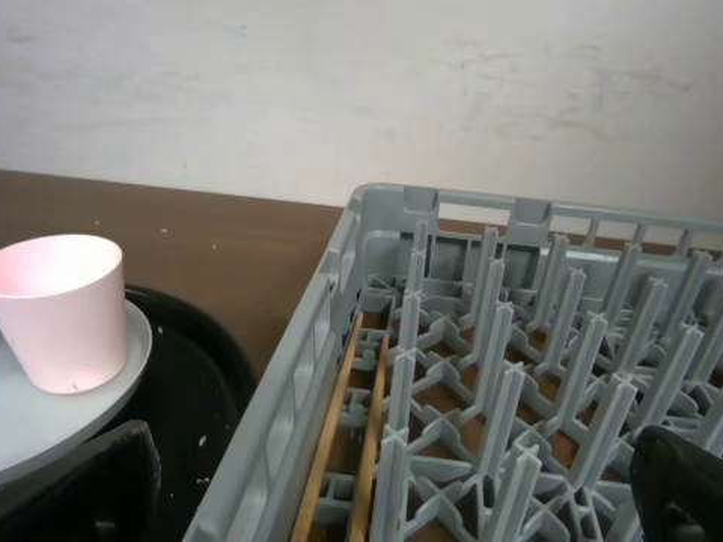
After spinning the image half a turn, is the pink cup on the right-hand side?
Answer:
Yes.
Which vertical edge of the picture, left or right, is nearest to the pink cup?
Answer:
Left.
